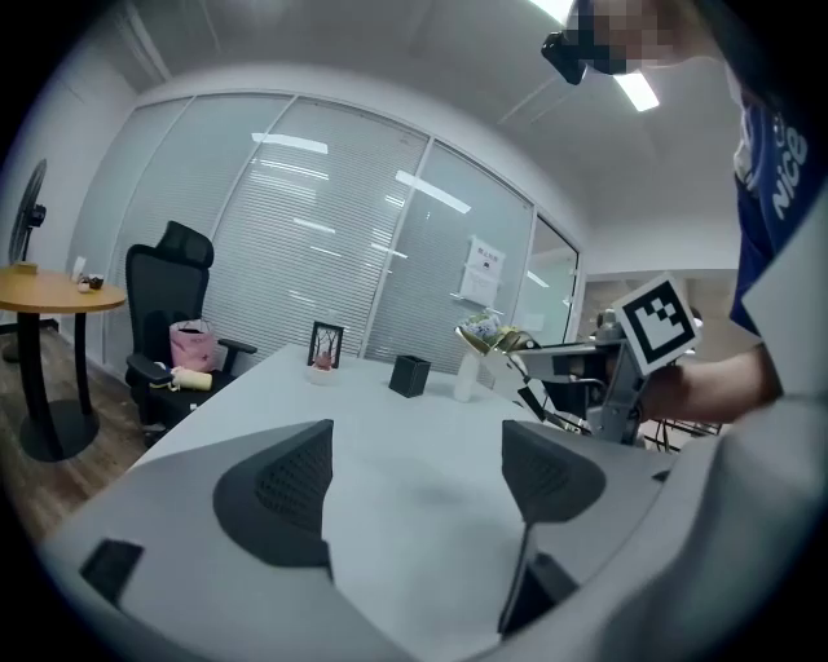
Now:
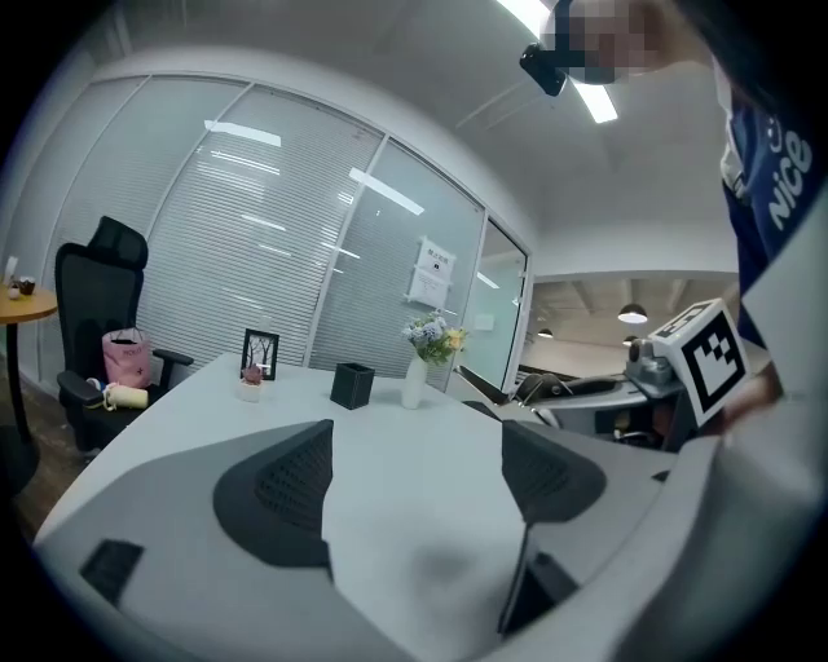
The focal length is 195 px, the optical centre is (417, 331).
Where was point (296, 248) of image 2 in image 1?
[348, 249]
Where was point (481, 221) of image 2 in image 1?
[531, 219]
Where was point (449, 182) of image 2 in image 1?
[496, 181]
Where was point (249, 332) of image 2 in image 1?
[317, 324]
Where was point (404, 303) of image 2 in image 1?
[455, 301]
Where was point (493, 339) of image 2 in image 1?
[543, 339]
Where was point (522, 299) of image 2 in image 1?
[573, 298]
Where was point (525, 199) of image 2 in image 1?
[574, 194]
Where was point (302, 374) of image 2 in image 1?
[360, 364]
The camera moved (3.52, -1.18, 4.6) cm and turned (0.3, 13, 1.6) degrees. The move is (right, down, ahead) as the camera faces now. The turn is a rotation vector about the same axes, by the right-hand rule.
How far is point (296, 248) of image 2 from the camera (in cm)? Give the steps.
Match in image 1: (348, 249)
Lens distortion: too large to triangulate
Estimated depth ≈ 90.6 cm
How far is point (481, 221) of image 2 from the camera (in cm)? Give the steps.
Match in image 1: (531, 219)
Lens distortion: too large to triangulate
Estimated depth ≈ 166.0 cm
